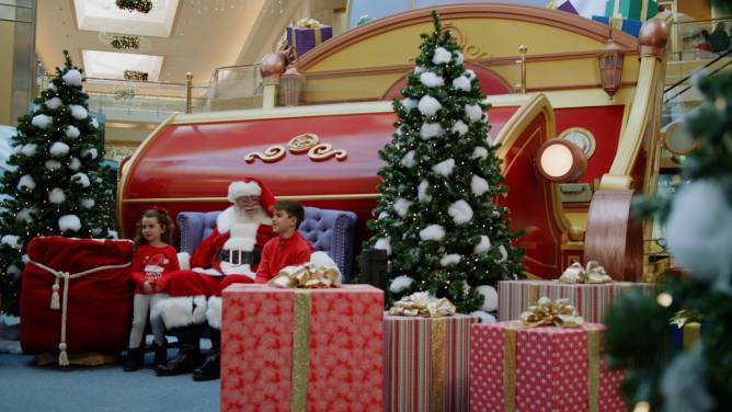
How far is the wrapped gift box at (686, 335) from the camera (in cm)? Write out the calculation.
Endpoints: (670, 331), (701, 331)
Actual size ≈ 13.9 cm
Size in pixels = 701 − 670 = 31 px
Focal length ≈ 820 px
Depth = focal length × actual size / size in pixels = 820 × 13.9 / 31 = 367.7 cm
